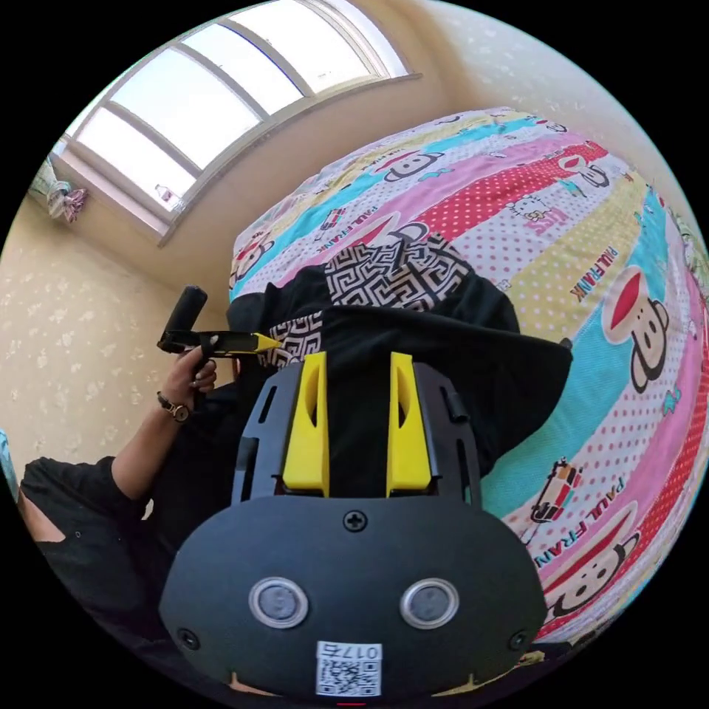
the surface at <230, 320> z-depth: 439 mm
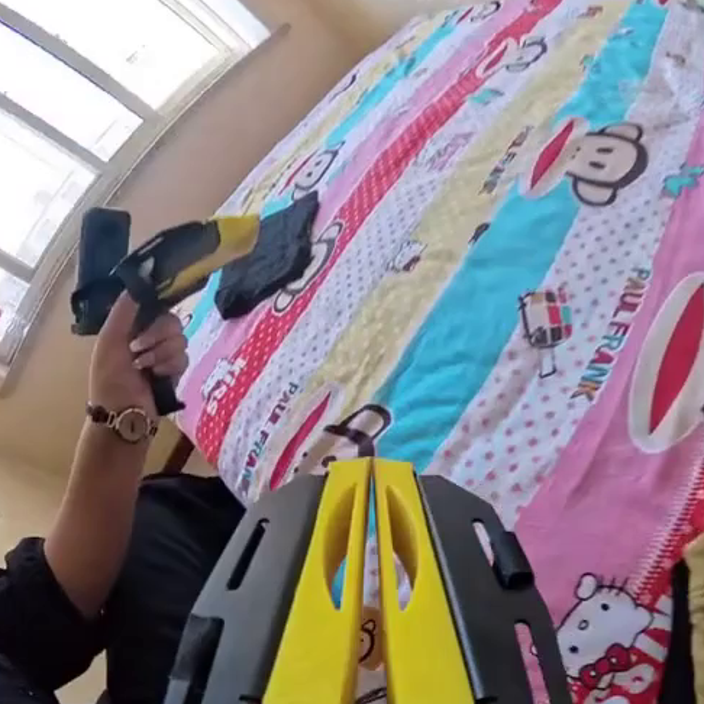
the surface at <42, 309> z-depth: 1247 mm
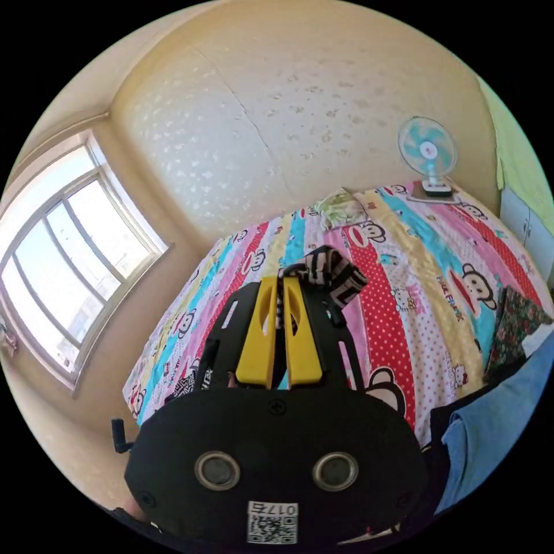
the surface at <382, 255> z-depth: 526 mm
